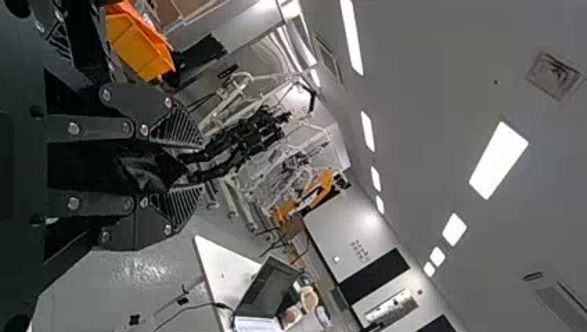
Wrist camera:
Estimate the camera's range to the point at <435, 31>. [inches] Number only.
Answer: 102.4
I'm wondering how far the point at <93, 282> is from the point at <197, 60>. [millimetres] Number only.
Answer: 3695
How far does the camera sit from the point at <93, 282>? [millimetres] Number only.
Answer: 1520
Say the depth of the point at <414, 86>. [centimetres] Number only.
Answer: 346.9
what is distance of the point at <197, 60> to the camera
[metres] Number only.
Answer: 4.476
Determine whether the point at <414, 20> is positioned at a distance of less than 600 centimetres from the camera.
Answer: yes
